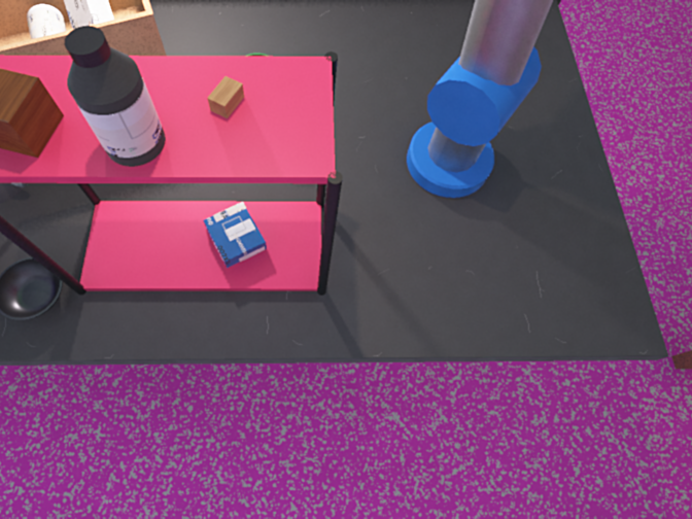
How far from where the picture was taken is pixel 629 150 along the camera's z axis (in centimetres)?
208.3

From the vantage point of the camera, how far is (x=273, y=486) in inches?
57.03

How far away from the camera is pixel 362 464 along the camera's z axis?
149.9 cm

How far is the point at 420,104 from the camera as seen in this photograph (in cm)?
91.6

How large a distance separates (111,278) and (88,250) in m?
0.07

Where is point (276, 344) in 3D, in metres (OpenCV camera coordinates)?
(-0.105, 0.127, 0.709)

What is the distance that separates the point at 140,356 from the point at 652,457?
162.3 centimetres

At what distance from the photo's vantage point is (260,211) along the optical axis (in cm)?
78.4

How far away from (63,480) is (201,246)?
1.14 meters

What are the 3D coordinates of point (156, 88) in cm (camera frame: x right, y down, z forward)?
(-19.9, -17.9, 48.5)

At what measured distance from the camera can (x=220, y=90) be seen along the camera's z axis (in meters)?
0.47

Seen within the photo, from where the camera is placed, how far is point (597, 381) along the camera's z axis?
66.03 inches

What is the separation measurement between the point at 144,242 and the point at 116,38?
1.081 feet

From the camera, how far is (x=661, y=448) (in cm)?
160.9

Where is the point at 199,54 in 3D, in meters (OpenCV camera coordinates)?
(-0.291, -0.405, 0.925)

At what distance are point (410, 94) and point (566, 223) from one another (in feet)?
1.19

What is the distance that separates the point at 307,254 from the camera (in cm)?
76.0

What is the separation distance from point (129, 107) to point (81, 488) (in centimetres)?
144.1
